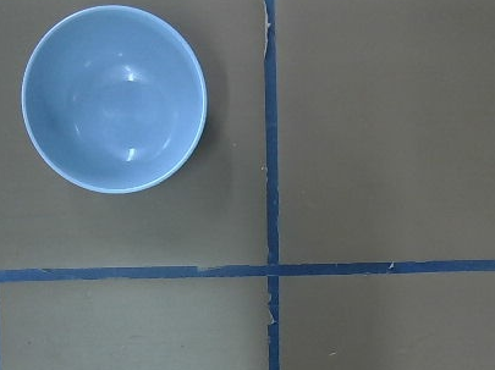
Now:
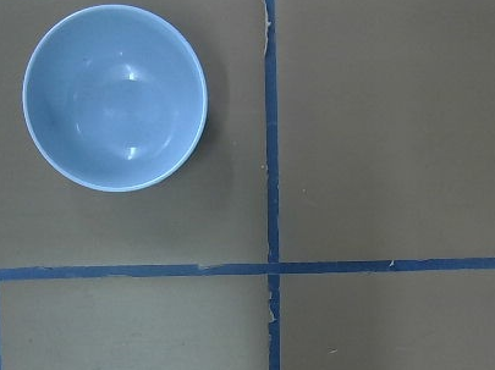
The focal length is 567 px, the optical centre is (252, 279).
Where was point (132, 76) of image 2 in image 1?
[131, 77]
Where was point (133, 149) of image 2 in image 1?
[132, 151]
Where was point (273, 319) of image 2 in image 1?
[272, 321]
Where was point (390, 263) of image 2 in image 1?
[389, 265]
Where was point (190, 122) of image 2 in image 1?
[189, 124]
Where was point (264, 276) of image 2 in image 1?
[264, 278]
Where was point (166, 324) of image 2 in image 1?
[166, 326]
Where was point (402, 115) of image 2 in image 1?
[402, 116]
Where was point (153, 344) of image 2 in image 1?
[152, 347]
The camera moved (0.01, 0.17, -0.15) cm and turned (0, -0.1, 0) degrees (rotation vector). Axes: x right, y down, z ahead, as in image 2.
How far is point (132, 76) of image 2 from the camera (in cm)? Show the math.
In image 1: (131, 77)
Lens distortion: small
Corrected for the turn = (131, 77) rotated by (0, 0.1, 0) degrees = (132, 77)
Parallax in y = 77 - 76 = 1 px, too small to triangulate
Depth: about 45.8 cm
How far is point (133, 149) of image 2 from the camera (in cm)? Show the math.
In image 1: (132, 151)
Lens distortion: small
Corrected for the turn = (132, 151) rotated by (0, 0.1, 0) degrees = (133, 151)
Parallax in y = 151 - 149 = 2 px, too small to triangulate
Depth: about 46.6 cm
